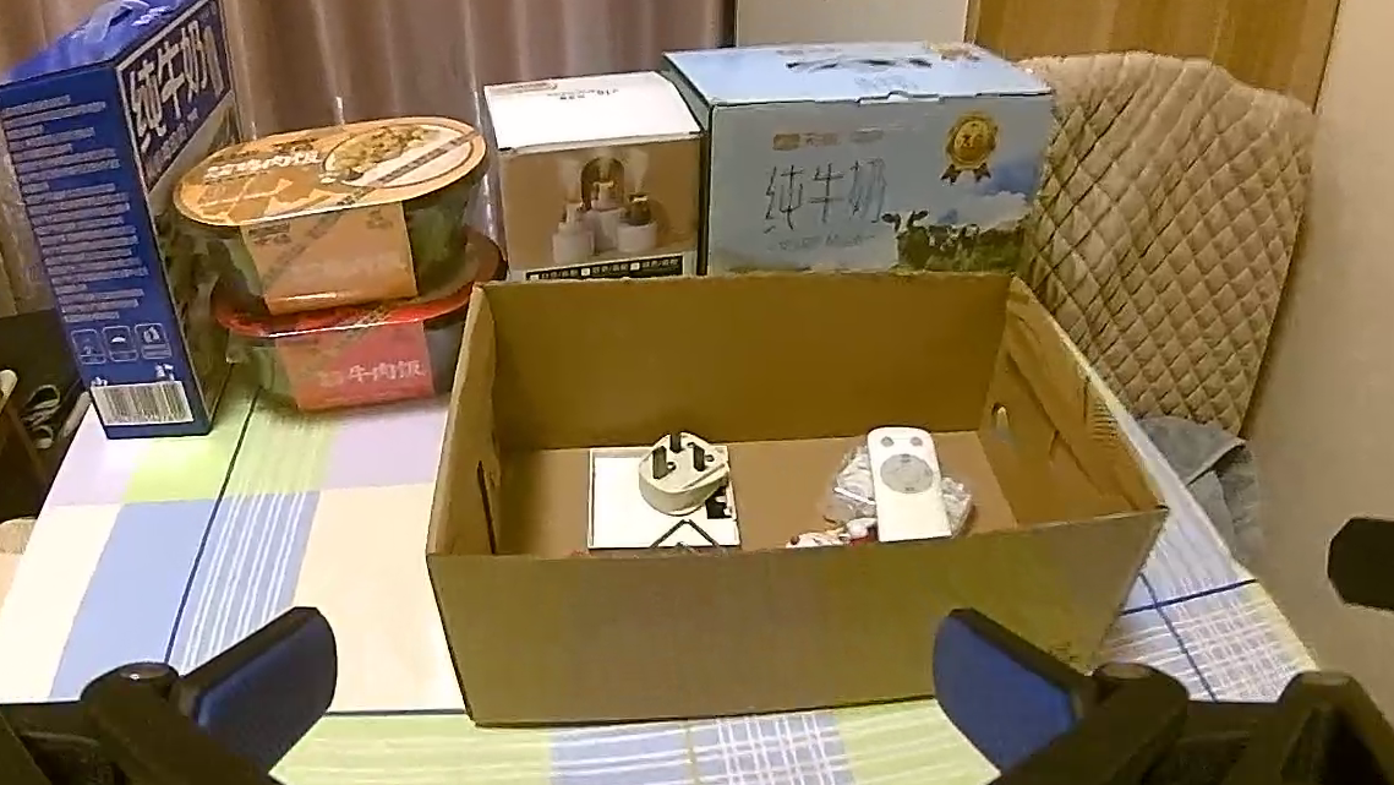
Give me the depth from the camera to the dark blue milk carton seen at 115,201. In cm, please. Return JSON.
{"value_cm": 48.6}

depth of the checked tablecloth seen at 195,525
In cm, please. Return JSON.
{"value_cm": 53.6}

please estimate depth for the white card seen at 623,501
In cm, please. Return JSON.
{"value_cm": 55.4}

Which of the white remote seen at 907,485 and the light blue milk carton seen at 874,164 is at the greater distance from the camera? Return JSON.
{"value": "light blue milk carton"}

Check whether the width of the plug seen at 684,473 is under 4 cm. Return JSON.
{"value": false}

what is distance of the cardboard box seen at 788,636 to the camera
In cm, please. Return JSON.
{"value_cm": 39.1}

